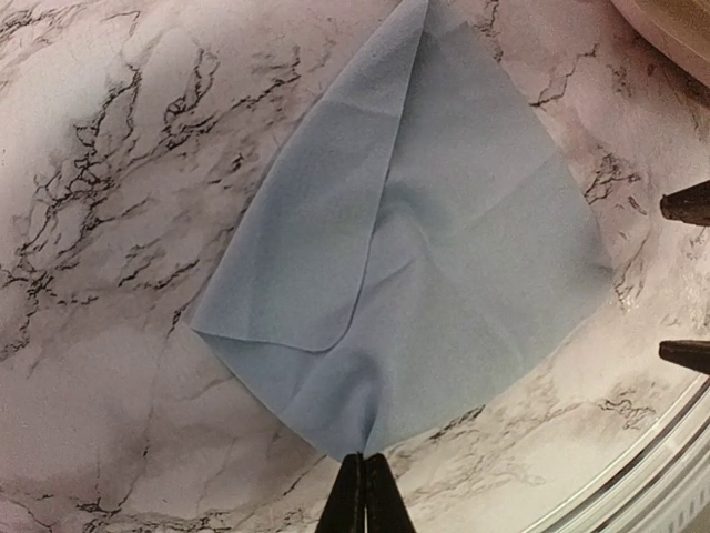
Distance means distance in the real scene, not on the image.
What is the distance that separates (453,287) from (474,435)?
5.4cm

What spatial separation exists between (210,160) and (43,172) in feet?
0.22

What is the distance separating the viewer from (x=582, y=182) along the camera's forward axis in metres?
0.12

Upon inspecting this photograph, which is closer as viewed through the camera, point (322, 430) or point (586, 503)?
point (322, 430)

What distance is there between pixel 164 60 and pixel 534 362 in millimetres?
164

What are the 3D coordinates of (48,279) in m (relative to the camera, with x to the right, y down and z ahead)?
(-0.110, 0.002, 0.100)

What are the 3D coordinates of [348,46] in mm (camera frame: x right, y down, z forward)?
(-4, -74, 106)

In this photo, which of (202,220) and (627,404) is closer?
(202,220)

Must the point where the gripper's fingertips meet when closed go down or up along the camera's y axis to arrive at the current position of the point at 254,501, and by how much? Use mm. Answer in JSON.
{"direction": "down", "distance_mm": 27}

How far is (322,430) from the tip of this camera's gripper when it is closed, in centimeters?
2.2

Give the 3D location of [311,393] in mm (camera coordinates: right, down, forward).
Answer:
(-15, 36, 109)

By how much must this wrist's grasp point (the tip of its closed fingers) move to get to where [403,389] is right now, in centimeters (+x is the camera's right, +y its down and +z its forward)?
(1.2, -1.8, 1.7)

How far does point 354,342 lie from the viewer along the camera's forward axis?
0.11 meters

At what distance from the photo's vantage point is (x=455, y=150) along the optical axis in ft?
0.36

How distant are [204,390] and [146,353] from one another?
23 mm

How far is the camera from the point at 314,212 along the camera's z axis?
0.351ft

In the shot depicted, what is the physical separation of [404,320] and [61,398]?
0.420 feet

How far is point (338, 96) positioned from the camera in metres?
0.11

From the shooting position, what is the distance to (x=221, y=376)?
0.11m

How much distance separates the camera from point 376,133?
108mm

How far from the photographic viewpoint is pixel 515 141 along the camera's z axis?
0.11 m

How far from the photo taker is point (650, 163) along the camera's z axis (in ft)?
0.40

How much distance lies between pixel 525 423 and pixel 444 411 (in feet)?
0.11

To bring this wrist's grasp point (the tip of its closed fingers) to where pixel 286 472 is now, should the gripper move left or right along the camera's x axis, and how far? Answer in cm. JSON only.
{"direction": "left", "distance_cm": 2.6}
